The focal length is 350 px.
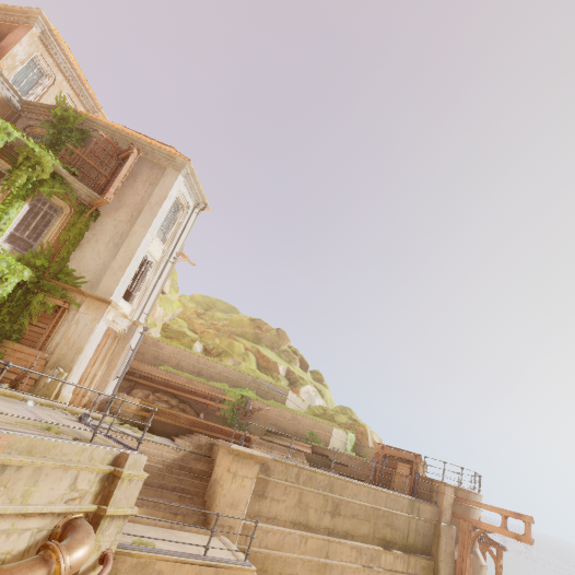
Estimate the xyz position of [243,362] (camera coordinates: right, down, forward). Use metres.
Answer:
(-3.43, 6.01, 27.74)

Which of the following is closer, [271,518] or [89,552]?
[89,552]

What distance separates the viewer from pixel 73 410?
45.4ft

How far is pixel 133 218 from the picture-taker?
17.8m

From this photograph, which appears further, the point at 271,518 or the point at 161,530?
the point at 271,518

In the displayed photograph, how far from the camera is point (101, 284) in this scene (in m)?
16.1

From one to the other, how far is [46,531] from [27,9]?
23661 mm

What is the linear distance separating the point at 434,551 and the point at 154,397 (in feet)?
50.3

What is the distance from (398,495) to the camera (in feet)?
49.0

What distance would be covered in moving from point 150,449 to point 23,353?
6.79m

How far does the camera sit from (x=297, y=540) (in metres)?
12.2

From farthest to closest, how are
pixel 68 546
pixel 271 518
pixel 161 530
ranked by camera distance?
1. pixel 271 518
2. pixel 161 530
3. pixel 68 546

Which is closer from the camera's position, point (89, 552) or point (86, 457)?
point (89, 552)

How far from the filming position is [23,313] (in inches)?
586

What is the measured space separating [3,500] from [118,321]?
1225 centimetres

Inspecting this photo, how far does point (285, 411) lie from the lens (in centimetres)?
2084

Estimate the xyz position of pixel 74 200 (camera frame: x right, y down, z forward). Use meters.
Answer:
(-9.66, -3.92, 16.67)

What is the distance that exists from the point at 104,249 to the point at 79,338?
4297 millimetres

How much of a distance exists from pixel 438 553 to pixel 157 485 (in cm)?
1276

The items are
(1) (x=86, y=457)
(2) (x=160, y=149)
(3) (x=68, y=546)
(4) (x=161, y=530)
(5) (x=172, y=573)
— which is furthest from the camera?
(2) (x=160, y=149)

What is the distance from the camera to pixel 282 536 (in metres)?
11.9

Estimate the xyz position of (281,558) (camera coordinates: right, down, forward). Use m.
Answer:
(-0.18, 9.36, 11.73)

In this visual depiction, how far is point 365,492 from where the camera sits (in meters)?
14.2
